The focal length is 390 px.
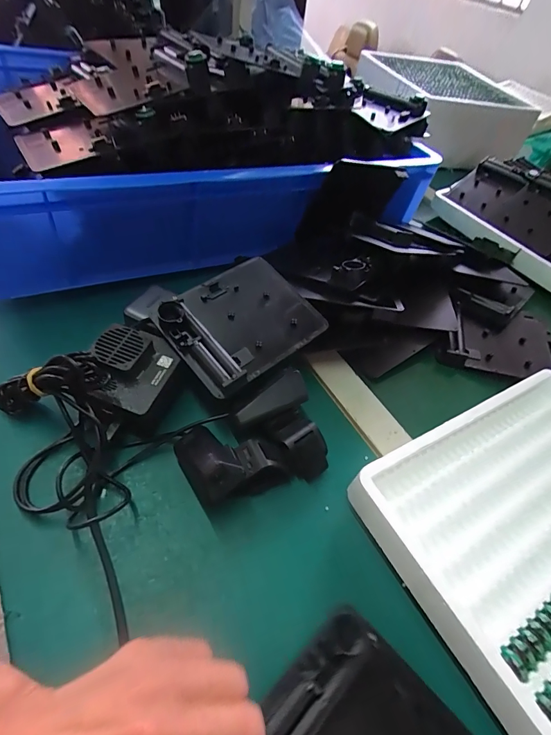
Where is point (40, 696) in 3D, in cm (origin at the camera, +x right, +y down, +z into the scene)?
(-10.9, 15.2, 18.0)

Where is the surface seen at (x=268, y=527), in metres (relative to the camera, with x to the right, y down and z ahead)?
(-0.005, 0.126, 0.305)

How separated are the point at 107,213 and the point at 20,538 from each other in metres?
0.292

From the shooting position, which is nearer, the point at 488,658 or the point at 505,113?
the point at 488,658

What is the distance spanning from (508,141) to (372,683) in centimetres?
104.0

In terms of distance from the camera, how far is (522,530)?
0.309 m

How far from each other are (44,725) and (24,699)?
0.068 ft

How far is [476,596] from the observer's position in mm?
266

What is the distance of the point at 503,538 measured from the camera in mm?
302

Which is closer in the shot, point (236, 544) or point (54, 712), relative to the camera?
point (54, 712)

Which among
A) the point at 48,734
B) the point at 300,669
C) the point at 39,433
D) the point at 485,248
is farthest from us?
the point at 485,248

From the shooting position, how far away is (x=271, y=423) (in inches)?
13.11

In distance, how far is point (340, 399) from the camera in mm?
392

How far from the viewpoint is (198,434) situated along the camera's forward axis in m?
0.315

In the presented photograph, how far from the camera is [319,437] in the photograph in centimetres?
33.5

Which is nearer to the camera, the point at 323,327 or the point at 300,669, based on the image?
the point at 300,669

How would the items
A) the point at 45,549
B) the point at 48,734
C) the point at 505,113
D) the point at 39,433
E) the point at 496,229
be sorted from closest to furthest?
the point at 48,734 → the point at 45,549 → the point at 39,433 → the point at 496,229 → the point at 505,113

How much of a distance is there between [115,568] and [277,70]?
0.523 metres

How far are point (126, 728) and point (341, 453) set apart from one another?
0.784 feet

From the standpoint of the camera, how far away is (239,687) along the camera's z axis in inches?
7.34

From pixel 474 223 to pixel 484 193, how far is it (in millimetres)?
75

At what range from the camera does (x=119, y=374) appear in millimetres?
312

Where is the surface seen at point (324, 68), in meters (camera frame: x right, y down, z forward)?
(0.059, -0.359, 0.466)
